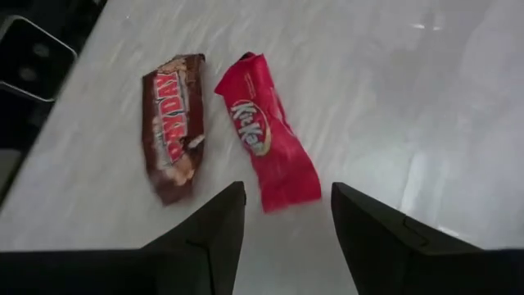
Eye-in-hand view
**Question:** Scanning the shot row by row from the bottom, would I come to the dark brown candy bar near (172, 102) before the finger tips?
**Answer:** no

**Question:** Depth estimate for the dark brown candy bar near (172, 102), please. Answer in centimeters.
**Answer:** 14.1 cm

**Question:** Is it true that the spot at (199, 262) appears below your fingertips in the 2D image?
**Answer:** yes

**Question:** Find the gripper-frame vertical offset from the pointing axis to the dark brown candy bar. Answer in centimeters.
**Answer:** up by 2.9 cm

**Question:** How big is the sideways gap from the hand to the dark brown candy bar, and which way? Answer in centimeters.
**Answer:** left by 5.9 cm

